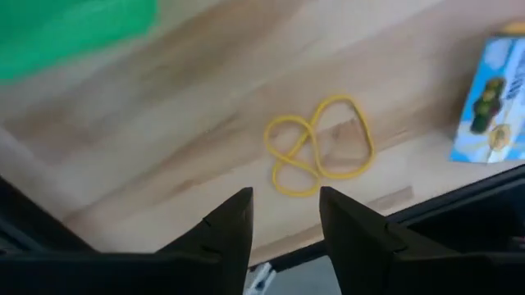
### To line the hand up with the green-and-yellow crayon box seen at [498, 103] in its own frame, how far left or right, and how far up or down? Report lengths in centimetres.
11.4 cm to the right and 3.1 cm up

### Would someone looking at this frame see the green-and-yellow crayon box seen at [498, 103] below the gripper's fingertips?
no

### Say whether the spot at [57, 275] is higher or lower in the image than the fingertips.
lower

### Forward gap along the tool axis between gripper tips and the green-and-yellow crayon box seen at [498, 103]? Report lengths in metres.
0.044 m

